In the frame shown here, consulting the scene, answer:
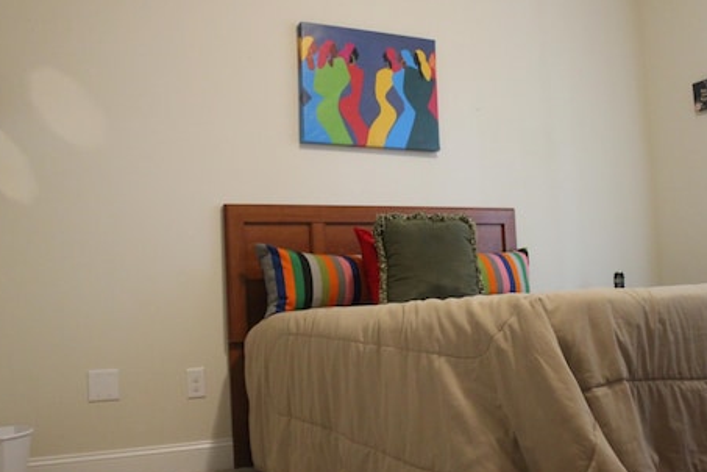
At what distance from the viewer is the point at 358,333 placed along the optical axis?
1691 millimetres

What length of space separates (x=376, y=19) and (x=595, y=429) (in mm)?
2269

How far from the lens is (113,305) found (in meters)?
2.44

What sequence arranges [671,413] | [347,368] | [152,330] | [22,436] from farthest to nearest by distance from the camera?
[152,330] > [22,436] > [347,368] > [671,413]

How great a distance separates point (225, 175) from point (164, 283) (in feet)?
1.54

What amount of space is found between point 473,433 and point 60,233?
5.67 ft

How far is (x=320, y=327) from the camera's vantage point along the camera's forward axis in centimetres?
190

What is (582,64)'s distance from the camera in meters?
3.45

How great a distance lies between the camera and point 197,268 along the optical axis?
2558 mm

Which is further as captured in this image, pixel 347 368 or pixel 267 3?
pixel 267 3

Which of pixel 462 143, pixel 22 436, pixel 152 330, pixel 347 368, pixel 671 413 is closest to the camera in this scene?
pixel 671 413

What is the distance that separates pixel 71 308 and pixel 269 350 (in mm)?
726

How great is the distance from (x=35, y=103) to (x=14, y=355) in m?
0.87

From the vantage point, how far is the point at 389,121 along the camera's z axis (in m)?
2.91

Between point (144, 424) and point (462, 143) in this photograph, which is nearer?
point (144, 424)

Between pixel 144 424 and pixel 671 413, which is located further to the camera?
pixel 144 424

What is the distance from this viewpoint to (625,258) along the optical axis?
11.2 feet

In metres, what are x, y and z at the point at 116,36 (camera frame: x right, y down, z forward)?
(-0.87, -0.73, 2.54)

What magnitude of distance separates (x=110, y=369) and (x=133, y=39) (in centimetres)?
121

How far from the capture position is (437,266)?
2419 mm

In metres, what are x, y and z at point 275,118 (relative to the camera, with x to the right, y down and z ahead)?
(-0.31, -0.47, 2.75)

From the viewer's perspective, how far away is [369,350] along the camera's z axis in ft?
5.34

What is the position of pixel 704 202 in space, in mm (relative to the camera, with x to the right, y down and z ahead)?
(1728, -165, 3279)
